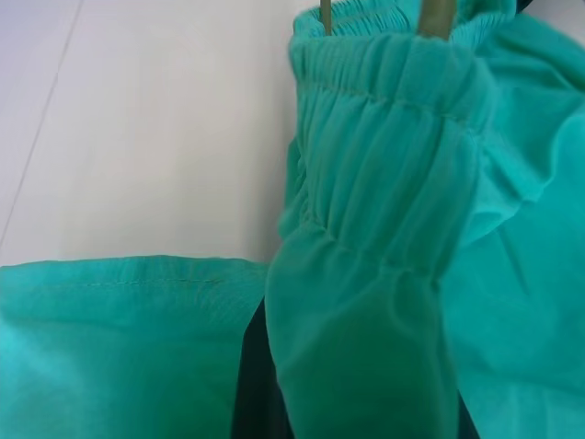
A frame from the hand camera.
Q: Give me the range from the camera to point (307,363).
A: 66 millimetres
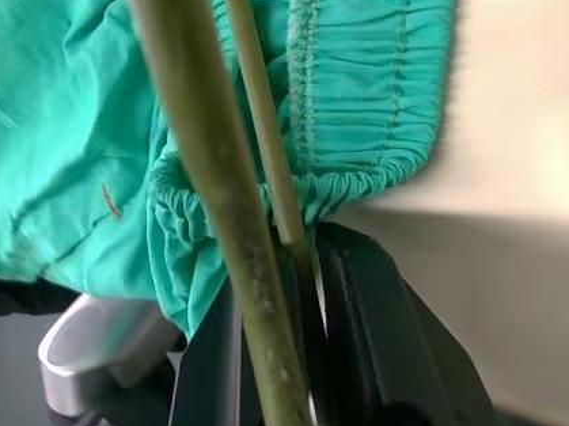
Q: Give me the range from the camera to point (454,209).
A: 95 millimetres
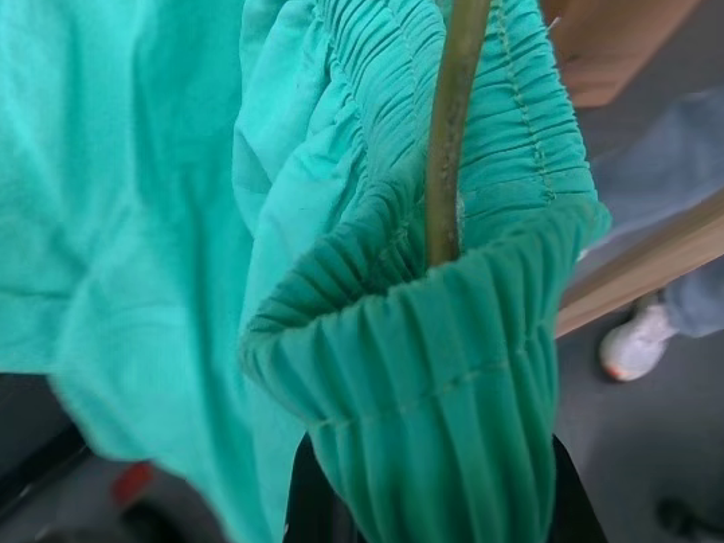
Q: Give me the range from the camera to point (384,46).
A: 106 millimetres
